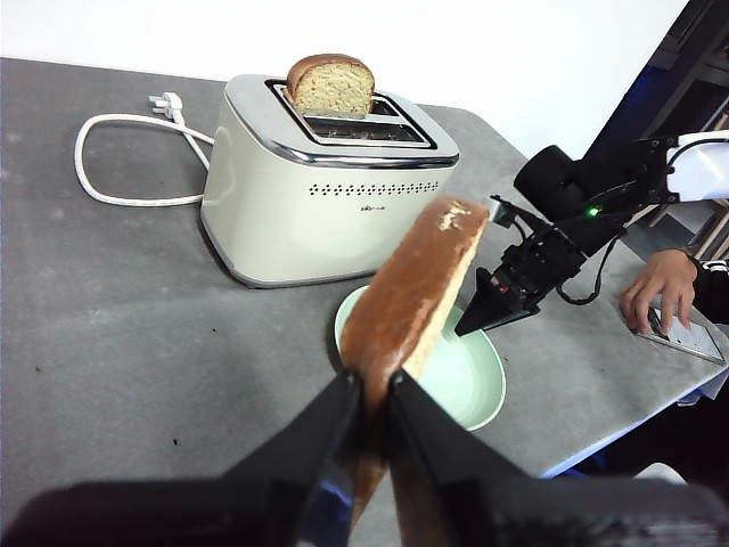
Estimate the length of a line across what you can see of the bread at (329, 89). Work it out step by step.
Actual span ≈ 5.9 cm
Endpoints: (327, 115), (332, 54)
Apparent span = √((332 − 327)² + (115 − 54)²) = 61 px
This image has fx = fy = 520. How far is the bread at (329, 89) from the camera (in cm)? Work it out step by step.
Depth = focal length × actual span / apparent span = 520 × 5.9 / 61 = 50.3 cm
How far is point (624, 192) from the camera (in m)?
0.476
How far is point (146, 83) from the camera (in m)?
0.790
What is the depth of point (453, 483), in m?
0.076
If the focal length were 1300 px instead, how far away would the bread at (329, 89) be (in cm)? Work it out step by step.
Depth = focal length × actual span / apparent span = 1300 × 5.9 / 61 = 125.7 cm
